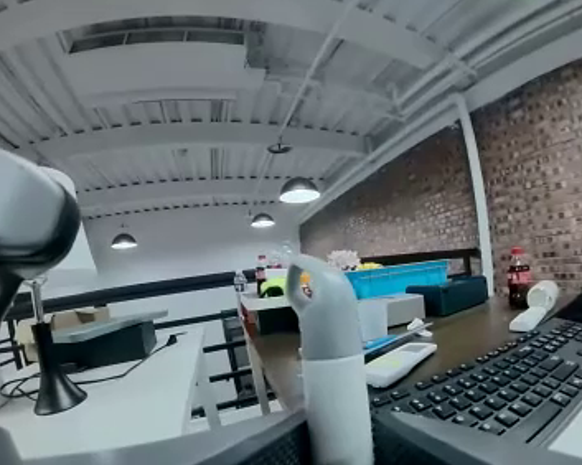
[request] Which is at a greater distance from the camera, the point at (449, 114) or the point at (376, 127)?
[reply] the point at (376, 127)
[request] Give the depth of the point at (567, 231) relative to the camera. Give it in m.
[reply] 1.19 m
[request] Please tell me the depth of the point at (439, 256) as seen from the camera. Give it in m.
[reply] 1.86 m
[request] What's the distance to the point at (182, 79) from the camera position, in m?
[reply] 2.05 m
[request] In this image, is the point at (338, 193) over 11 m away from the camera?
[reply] nope
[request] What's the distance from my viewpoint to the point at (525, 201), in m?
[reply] 1.55 m
